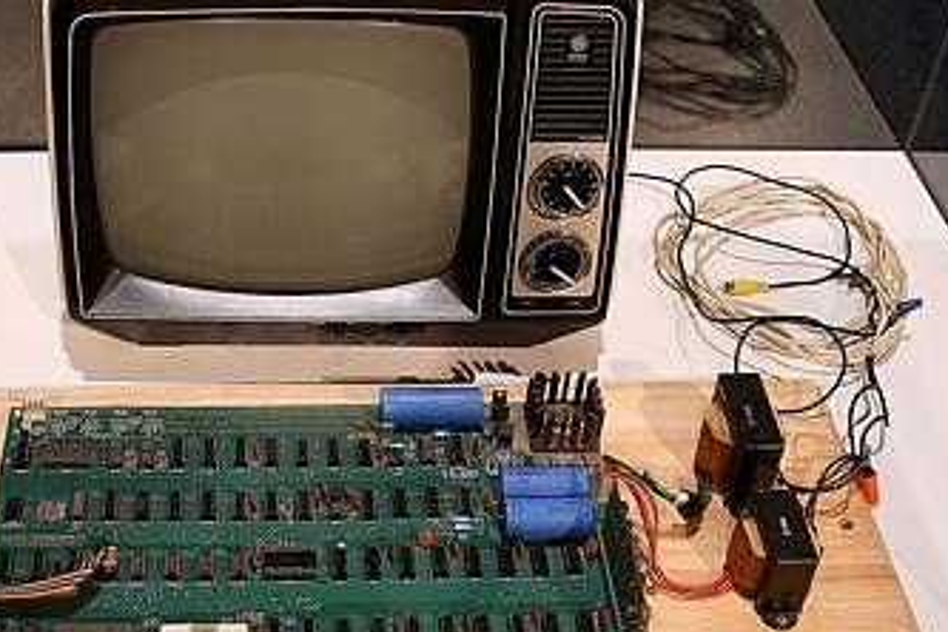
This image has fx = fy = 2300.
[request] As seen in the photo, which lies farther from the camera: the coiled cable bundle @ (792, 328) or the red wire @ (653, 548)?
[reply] the coiled cable bundle
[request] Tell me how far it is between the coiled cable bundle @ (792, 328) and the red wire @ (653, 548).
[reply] 0.315 meters
